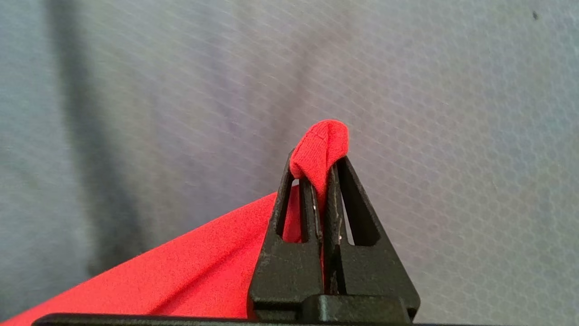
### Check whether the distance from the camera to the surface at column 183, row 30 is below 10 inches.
yep

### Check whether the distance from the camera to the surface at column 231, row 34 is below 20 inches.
yep

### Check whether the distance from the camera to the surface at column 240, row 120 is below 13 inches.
yep

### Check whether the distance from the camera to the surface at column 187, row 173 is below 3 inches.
nope

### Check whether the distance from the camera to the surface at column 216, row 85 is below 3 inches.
nope

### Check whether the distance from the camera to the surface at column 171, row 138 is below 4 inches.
nope

